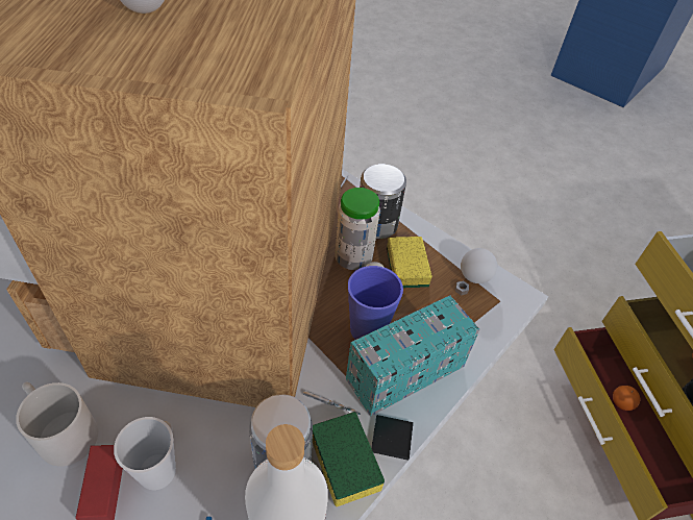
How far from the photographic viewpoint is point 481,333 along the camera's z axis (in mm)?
888

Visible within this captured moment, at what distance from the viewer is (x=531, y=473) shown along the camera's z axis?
1717 mm

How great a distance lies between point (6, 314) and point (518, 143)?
7.808 ft

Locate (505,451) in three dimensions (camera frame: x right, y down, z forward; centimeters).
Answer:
(47.3, 57.1, 175.5)

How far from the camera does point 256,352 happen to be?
0.674 m

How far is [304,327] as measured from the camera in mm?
784

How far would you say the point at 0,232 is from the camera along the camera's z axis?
61.5 centimetres

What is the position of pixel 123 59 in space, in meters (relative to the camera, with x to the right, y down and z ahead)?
(-0.176, -0.158, 0.450)

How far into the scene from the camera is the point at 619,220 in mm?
2442

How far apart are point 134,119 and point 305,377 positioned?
0.480 metres

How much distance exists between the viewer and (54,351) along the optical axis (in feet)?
2.676

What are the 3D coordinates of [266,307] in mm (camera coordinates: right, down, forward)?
(-84, 50, 603)

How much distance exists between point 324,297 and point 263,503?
0.442m

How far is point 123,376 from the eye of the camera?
0.774m

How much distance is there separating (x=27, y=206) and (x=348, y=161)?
2103 mm

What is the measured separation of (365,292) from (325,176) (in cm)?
19.3

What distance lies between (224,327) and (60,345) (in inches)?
11.84

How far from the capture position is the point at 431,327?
77.0 cm
